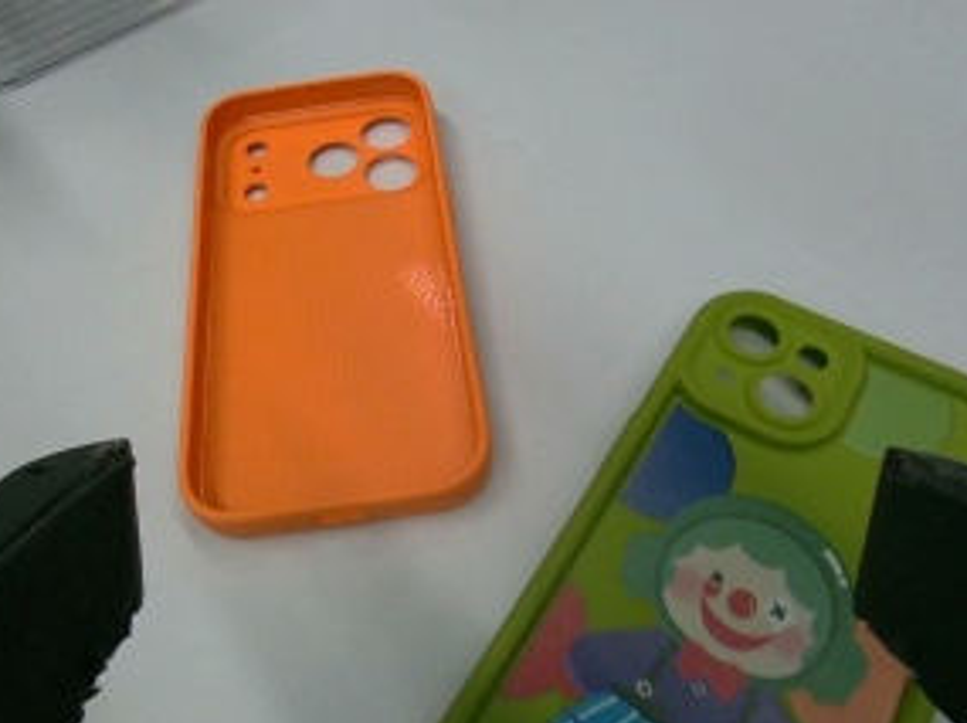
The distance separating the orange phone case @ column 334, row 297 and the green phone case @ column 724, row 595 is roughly 128 mm.
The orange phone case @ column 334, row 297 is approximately 78 mm in width.
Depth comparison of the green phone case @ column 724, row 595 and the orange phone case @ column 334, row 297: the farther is the orange phone case.
